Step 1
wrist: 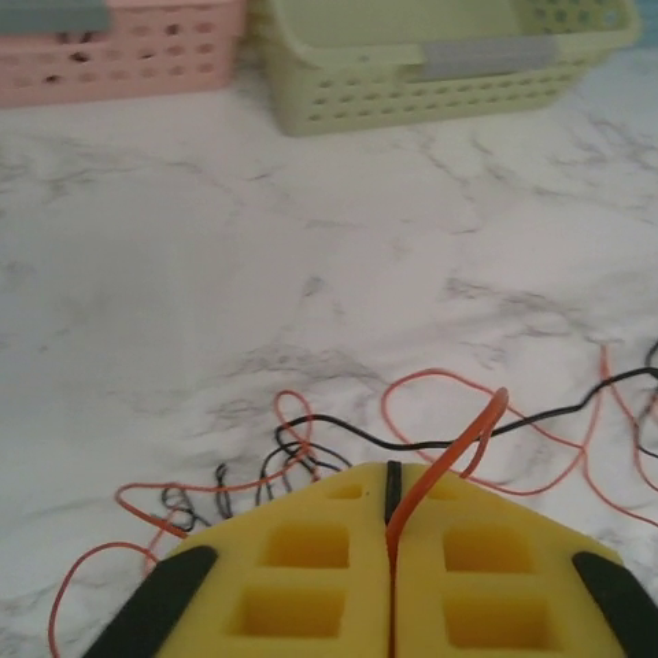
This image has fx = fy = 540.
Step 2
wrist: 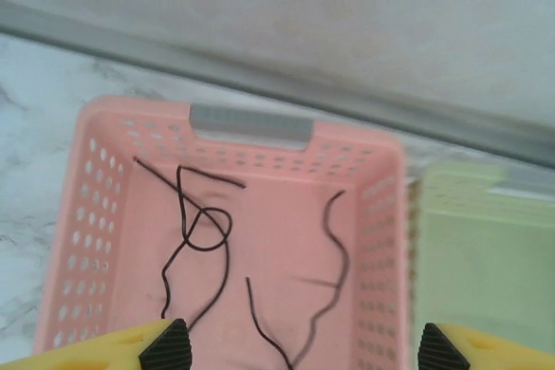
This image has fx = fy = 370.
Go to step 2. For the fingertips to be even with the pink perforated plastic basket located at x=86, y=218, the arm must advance 0.131 m.
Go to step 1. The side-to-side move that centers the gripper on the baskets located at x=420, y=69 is 0.009 m right.
